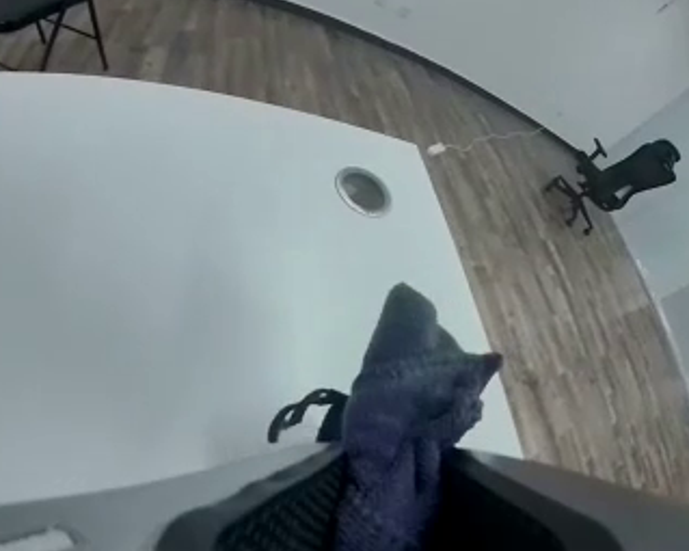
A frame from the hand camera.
Question: Distance of the point at (100, 310) from the lens? Use feet. Digits only.
Answer: 0.6

Question: Tell me the distance between the camera and the point at (599, 158). Use feet. Digits only.
Answer: 11.4

Question: Are the camera and the point at (489, 72) less than 5 feet apart?
Answer: No.

Question: Depth reading at the point at (217, 48)? Use feet. Digits only.
Answer: 5.1

Question: Can you tell if the point at (258, 243) is closer to the camera than the point at (672, 331)?
Answer: Yes.

Question: Distance of the point at (642, 126) from the lens? Use feet. Digits only.
Answer: 9.6

